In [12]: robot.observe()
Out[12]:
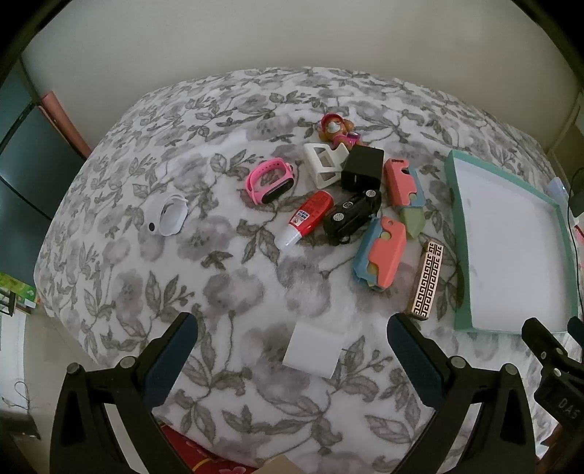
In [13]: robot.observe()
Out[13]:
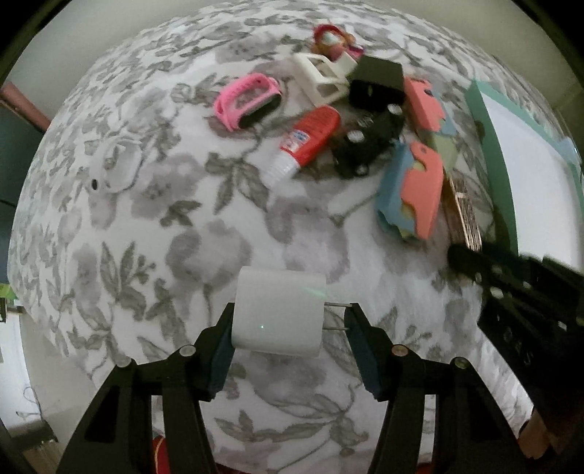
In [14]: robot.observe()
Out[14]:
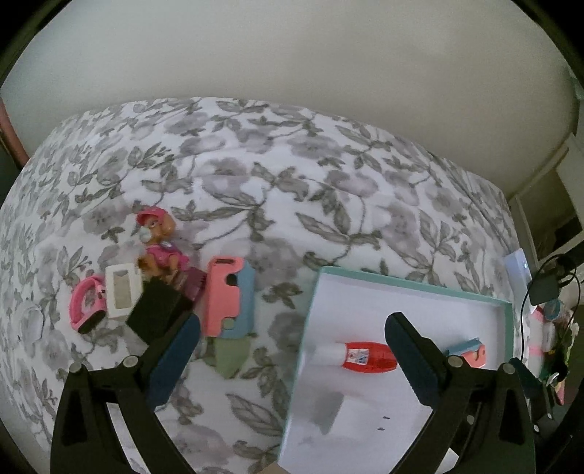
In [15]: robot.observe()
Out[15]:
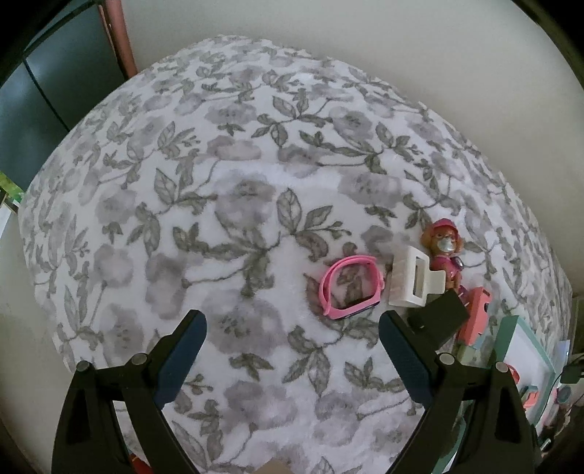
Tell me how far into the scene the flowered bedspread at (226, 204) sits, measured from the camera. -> ~21.4 centimeters
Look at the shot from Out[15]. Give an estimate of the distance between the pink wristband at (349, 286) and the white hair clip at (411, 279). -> ~5.7 centimeters
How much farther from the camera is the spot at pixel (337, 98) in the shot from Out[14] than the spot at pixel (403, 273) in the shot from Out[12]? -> 12.8 centimeters
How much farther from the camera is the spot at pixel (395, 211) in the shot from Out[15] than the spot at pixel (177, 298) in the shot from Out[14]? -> 7.4 centimeters
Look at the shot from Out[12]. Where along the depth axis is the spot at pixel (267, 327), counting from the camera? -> ~19.9 centimeters
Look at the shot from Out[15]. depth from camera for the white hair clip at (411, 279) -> ~17.5 centimeters
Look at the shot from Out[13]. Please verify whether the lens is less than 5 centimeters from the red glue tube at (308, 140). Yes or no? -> no
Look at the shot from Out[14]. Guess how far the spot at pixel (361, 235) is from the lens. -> ~23.3 centimeters
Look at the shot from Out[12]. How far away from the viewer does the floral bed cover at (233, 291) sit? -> ~21.6 centimeters
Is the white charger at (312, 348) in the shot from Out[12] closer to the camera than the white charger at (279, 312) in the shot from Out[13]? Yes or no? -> no
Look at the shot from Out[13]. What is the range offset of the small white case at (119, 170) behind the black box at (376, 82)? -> ~4.8 centimeters
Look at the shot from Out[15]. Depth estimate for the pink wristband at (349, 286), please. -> ~19.9 centimeters
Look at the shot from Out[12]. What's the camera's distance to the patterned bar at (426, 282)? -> ~18.3 centimeters
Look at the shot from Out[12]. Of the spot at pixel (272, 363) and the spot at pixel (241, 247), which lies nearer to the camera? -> the spot at pixel (272, 363)
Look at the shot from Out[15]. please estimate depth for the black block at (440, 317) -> ~16.2 centimeters
